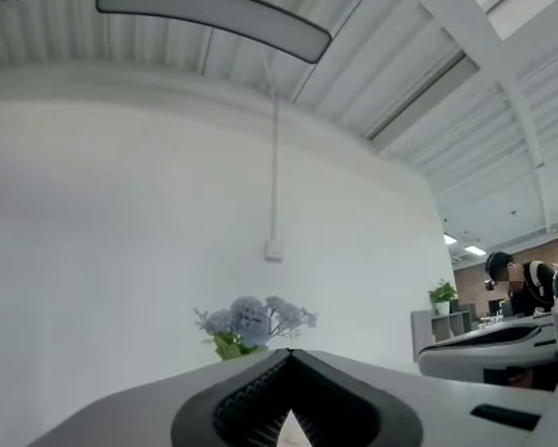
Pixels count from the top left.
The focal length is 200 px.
Distance from camera: which is greater, the spot at pixel (437, 127) or the spot at pixel (394, 344)?
A) the spot at pixel (394, 344)
B) the spot at pixel (437, 127)
B) the spot at pixel (437, 127)
Work out how far the spot at pixel (420, 173) is from the spot at pixel (342, 330).
A) 3506 millimeters
B) 2219 millimeters
B) 2219 millimeters
In this picture, how far from the camera is the spot at pixel (207, 136)?
A) 10576 millimeters
B) 4981 millimeters
C) 2346 millimeters
D) 1105 millimeters
D) 1105 millimeters
